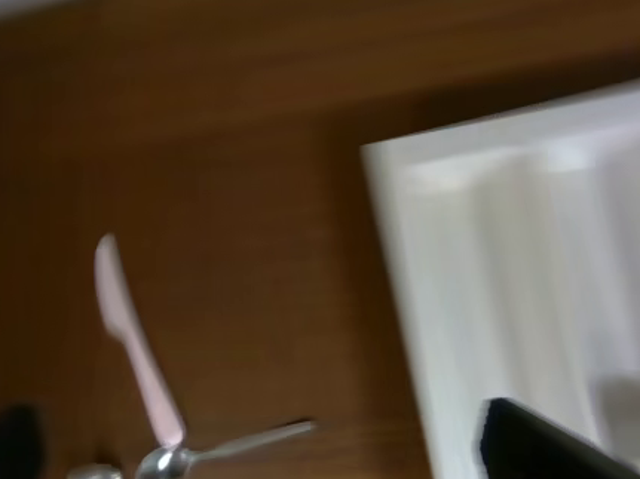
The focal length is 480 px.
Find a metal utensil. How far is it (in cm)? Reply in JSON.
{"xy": [119, 315], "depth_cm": 39.1}
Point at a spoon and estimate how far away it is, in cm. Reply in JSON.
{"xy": [168, 461], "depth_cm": 37.5}
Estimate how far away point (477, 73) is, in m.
0.351
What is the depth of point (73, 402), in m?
0.395
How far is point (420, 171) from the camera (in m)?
0.306
